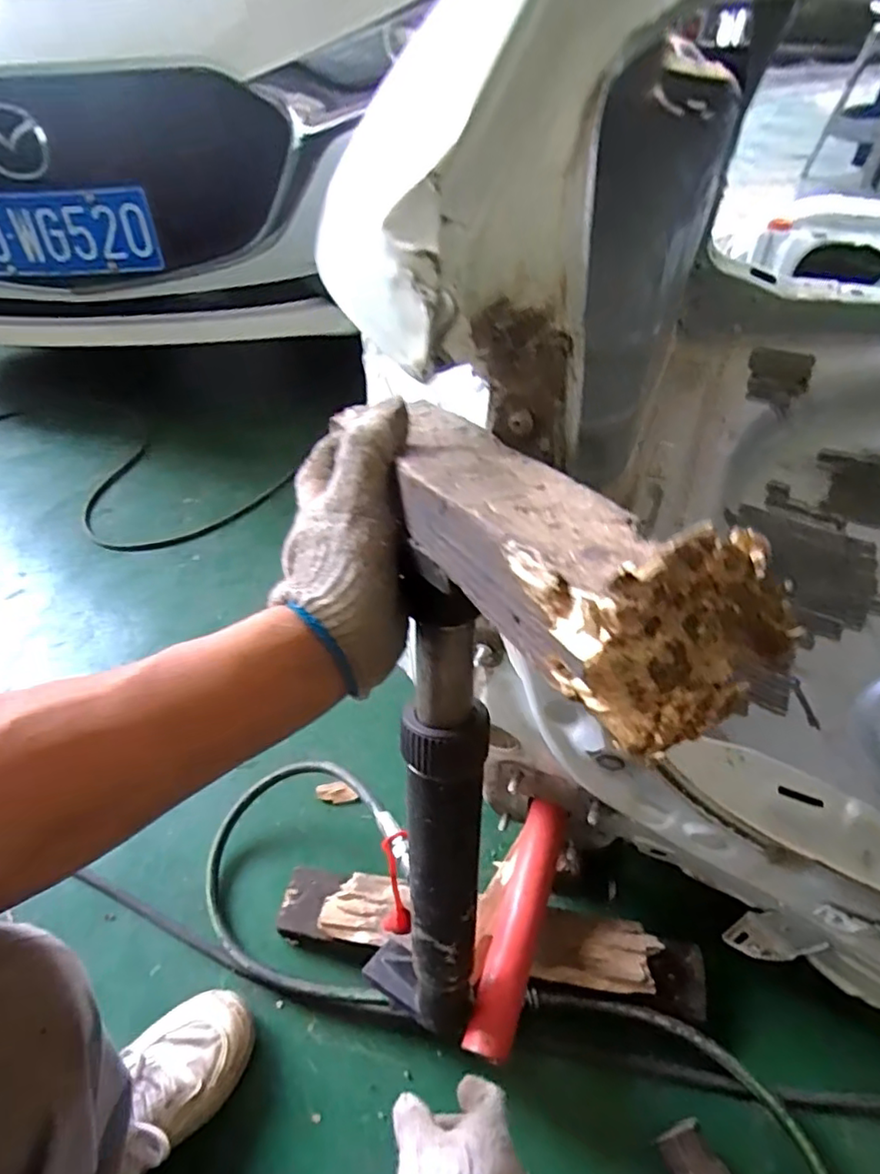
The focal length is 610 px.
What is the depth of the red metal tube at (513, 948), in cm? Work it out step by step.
Edge pixels: (540, 800), (477, 1057)
Real size ≈ 26.1 cm
Size in the image = √((540 − 477)² + (1057 − 800)²) = 265 px
Depth = focal length × real size / size in the image = 610 × 26.1 / 265 = 60.1 cm
